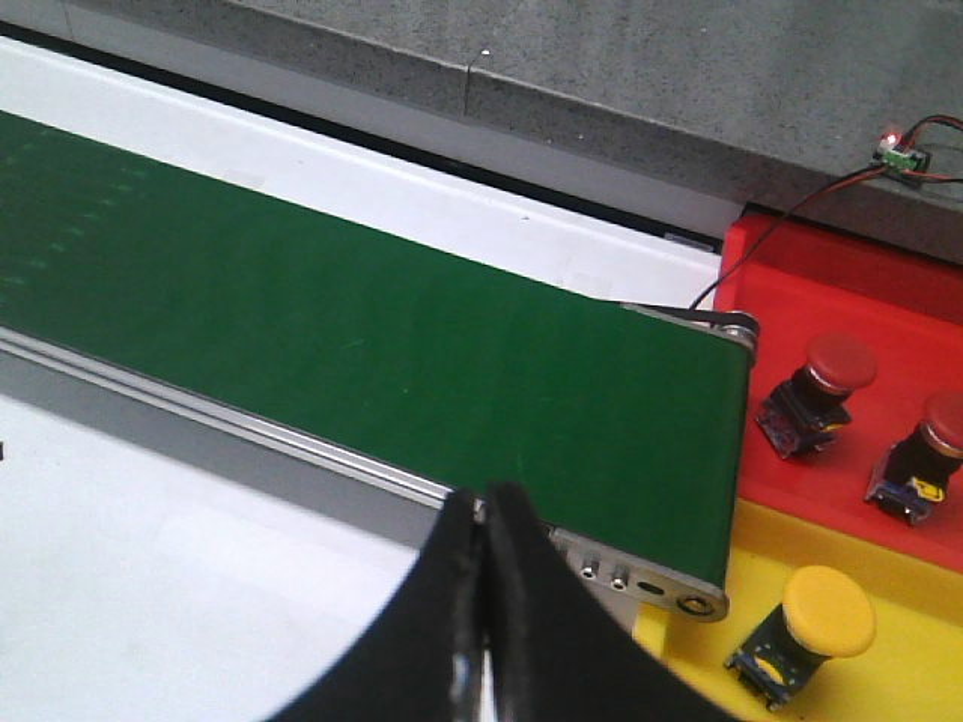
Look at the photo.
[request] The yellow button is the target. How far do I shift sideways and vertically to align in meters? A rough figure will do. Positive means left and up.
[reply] (-0.14, -0.14)
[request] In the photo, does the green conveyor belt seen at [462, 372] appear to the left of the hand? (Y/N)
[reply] Y
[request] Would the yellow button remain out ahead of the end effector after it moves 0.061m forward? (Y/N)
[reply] Y
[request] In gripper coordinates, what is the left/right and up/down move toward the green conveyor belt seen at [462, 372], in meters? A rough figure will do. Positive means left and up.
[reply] (0.01, -0.08)
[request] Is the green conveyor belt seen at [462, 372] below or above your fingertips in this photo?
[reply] above
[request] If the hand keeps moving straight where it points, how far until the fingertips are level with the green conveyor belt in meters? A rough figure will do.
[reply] 0.25
